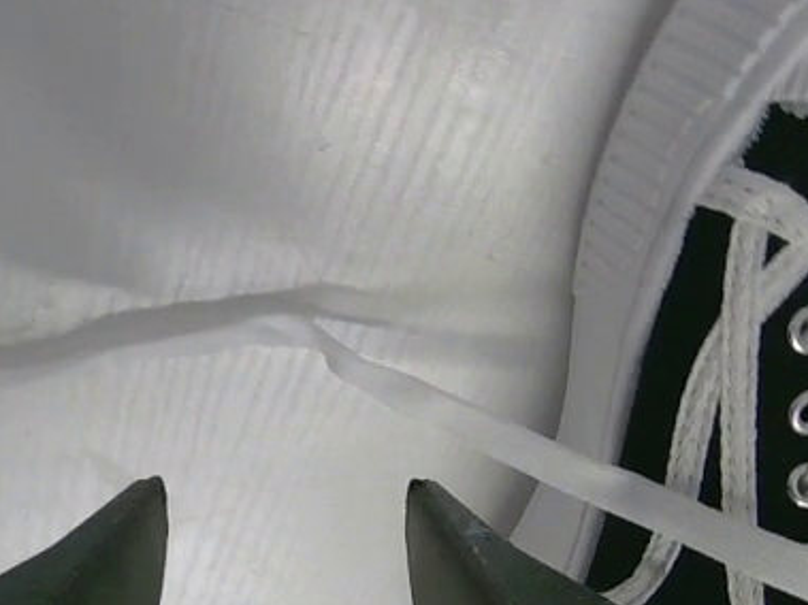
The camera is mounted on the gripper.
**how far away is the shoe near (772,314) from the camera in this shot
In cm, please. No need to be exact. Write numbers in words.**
Fifteen centimetres

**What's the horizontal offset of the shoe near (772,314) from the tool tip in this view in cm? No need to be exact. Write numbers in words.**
Right: nine centimetres

